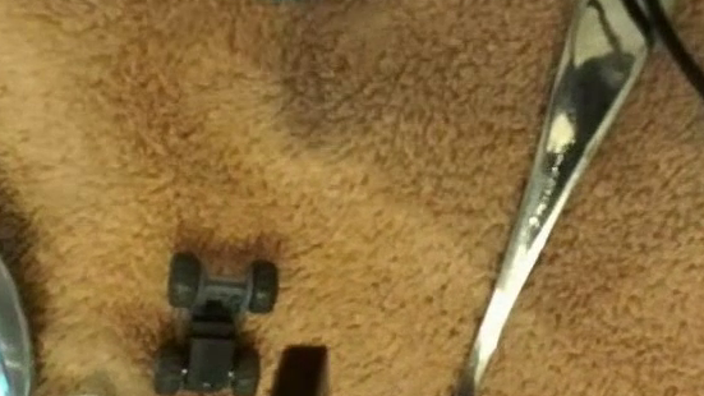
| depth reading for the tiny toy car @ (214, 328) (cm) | 23.2 |
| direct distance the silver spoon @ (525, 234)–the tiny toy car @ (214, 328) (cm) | 8.0 |
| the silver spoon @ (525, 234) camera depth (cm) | 22.6 |
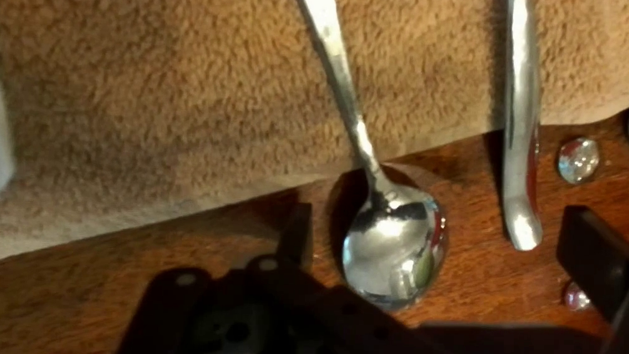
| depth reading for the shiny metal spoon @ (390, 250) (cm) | 17.1 |
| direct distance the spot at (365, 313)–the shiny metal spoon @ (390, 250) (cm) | 8.4 |
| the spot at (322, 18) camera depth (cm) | 13.3 |
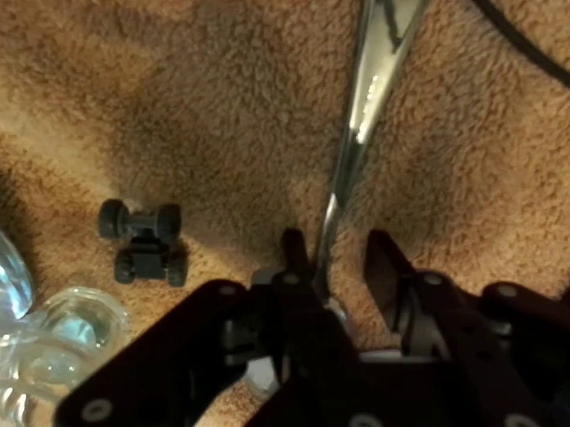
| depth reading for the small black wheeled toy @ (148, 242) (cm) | 15.2 |
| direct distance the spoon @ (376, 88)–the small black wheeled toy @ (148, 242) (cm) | 9.4 |
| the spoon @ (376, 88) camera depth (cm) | 14.4 |
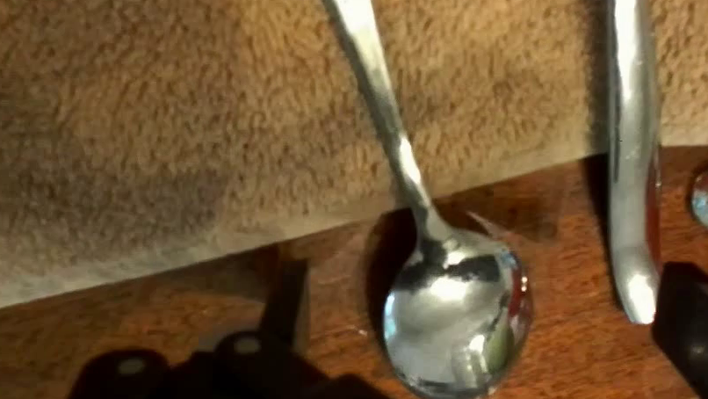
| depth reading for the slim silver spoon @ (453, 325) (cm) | 17.7 |
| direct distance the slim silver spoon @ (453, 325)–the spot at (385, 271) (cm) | 2.5 |
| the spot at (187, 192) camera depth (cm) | 14.9 |
